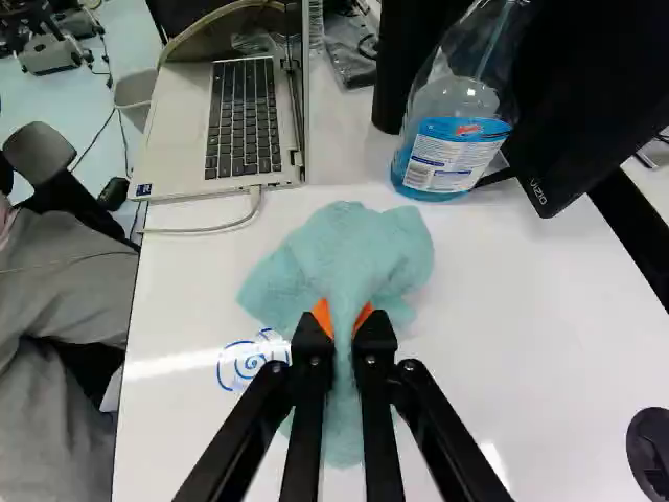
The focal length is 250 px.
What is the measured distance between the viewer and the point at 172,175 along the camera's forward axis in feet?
1.06

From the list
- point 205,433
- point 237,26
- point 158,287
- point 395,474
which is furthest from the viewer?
point 237,26

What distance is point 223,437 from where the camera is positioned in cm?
9.2

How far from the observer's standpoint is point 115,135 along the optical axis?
146.7 centimetres

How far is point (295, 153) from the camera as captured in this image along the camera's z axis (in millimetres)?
347

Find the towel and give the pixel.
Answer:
[345, 246]

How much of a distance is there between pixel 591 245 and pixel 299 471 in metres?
0.41

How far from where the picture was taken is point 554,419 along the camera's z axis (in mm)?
231

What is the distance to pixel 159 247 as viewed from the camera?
0.951 feet

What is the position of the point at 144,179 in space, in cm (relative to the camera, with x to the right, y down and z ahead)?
(-25.6, -10.4, 31.6)

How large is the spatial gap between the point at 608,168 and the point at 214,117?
46.9 centimetres

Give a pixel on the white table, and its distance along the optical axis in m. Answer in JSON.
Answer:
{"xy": [511, 304], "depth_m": 0.278}

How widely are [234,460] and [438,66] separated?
0.30 metres

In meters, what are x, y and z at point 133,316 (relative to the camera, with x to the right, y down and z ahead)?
(-0.218, 0.057, 0.255)

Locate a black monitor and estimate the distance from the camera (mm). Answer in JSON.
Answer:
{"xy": [586, 94], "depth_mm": 213}

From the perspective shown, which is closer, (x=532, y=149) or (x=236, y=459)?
(x=236, y=459)

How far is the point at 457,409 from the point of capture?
0.767 feet

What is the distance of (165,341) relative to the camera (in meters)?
0.25

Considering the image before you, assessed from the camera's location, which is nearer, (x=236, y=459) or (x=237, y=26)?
(x=236, y=459)

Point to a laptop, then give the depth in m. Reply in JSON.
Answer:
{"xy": [247, 116], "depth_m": 0.372}

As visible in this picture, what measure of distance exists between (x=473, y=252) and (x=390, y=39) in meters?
0.27
